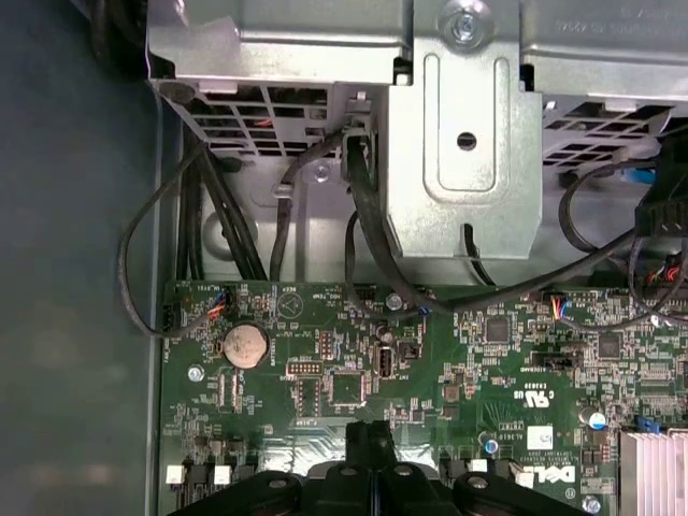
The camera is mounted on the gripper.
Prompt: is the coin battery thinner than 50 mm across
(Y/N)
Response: Y

